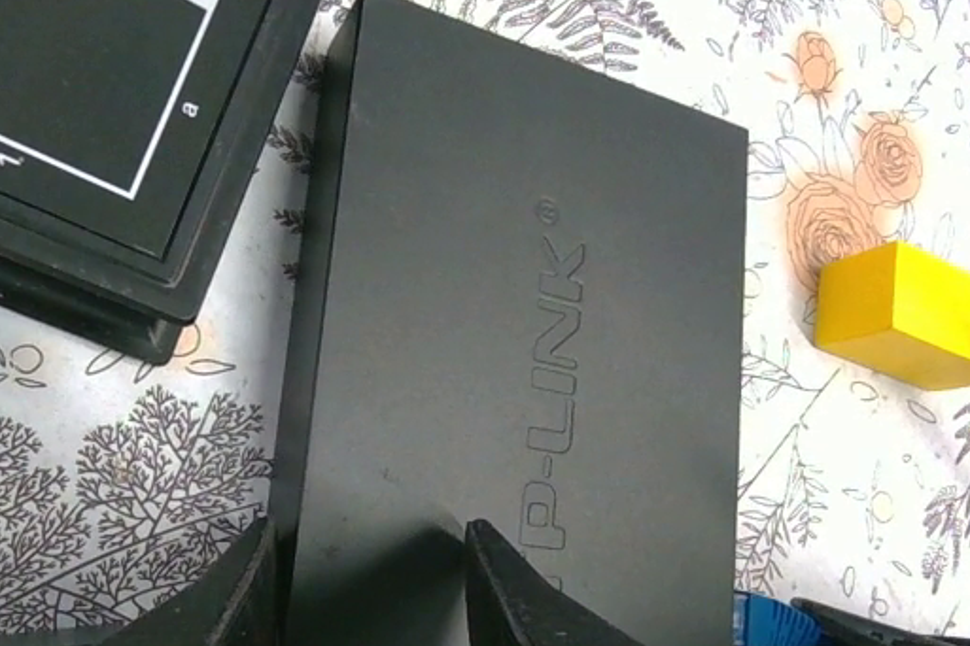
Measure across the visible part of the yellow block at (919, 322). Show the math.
Physical span ≈ 3.4 cm
Endpoints: (897, 379), (944, 261)
Span in the image = √((944 - 897)² + (379 - 261)²) = 127 px
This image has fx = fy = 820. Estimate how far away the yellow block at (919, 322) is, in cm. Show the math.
Depth = focal length × physical span / span in the image = 820 × 3.4 / 127 = 22.0 cm
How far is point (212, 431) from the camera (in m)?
0.162
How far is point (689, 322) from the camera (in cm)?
17.8
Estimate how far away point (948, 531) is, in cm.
24.0
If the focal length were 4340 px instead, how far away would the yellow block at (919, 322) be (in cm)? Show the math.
Depth = focal length × physical span / span in the image = 4340 × 3.4 / 127 = 116.2 cm
